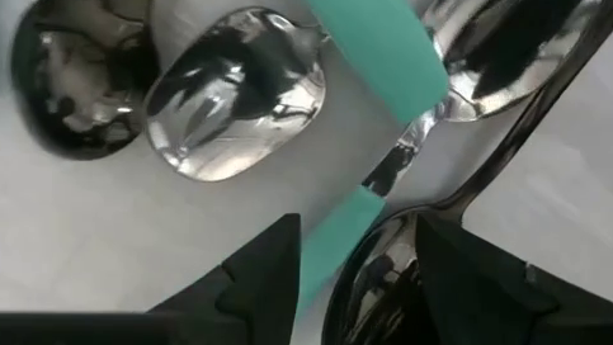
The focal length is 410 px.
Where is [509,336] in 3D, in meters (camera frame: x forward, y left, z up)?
(0.065, -0.032, -0.026)

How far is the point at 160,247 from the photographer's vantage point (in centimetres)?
14.1

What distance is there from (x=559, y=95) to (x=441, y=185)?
0.042 meters

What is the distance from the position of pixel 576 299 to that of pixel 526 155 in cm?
7.7

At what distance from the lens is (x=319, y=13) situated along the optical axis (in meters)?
0.099

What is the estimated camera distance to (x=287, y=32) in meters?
0.107

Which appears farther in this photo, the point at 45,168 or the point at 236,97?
the point at 45,168

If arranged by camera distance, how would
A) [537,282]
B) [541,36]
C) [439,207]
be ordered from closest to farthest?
[537,282], [541,36], [439,207]

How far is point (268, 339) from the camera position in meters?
0.072

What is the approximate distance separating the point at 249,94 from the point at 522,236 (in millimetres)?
104

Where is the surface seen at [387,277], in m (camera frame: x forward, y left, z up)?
(0.122, -0.024, -0.031)

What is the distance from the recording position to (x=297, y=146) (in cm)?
12.4

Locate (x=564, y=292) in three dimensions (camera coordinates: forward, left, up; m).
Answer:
(0.064, -0.041, -0.019)

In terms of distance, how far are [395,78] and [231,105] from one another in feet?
0.140

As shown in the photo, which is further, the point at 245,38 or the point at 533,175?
the point at 533,175

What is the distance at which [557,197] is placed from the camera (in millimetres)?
134

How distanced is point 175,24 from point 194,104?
0.026m

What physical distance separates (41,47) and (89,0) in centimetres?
1.8

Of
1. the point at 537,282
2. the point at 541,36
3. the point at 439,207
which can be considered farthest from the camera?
the point at 439,207

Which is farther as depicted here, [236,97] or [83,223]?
[83,223]

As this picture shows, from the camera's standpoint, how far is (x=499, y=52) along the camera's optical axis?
105 mm

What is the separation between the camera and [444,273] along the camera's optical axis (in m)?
0.089

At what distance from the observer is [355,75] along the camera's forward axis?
0.117m
